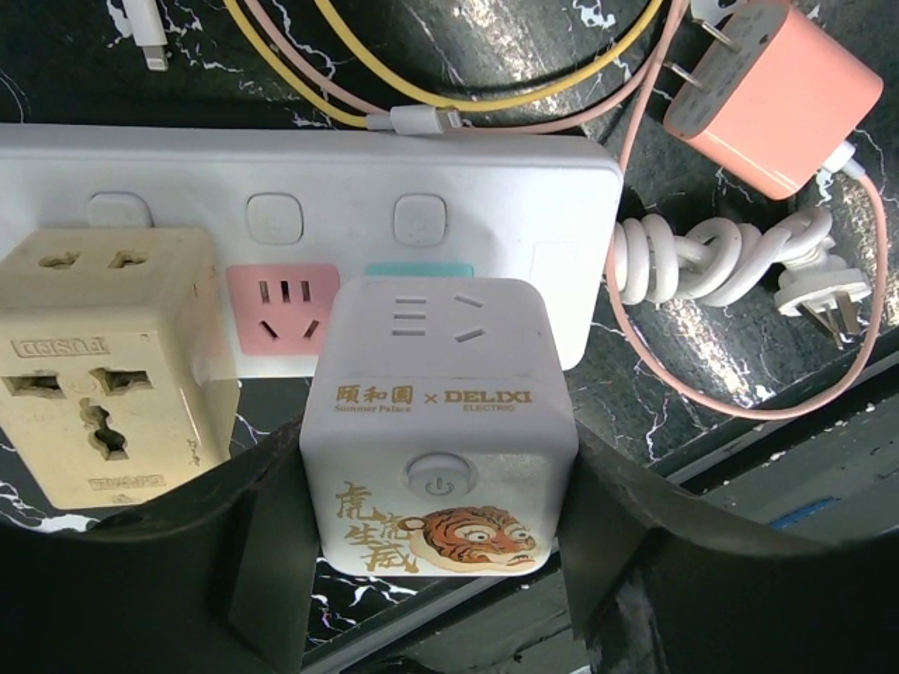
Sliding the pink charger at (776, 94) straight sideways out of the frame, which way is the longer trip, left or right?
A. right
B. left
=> B. left
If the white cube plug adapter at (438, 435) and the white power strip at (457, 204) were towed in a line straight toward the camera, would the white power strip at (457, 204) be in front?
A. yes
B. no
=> B. no
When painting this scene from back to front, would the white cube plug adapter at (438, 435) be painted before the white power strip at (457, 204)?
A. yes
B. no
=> B. no
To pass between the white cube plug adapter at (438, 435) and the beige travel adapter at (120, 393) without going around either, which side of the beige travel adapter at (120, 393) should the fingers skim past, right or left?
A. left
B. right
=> B. right
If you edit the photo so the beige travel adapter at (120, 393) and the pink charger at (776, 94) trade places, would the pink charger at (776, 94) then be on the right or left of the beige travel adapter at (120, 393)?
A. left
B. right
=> A. left
